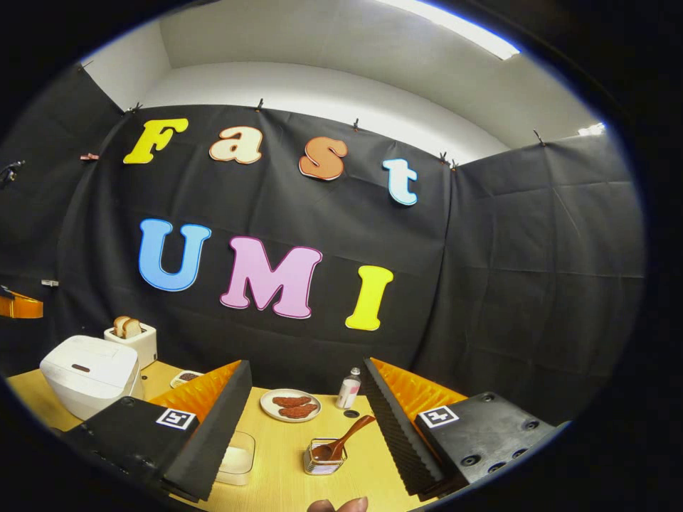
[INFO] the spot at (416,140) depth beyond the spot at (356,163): 8.7in
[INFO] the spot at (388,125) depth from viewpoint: 47.0in
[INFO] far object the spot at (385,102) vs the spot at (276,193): The spot at (385,102)
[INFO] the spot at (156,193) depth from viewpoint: 27.6in
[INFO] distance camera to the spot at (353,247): 37.4in
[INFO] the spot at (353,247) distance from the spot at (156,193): 35.5in
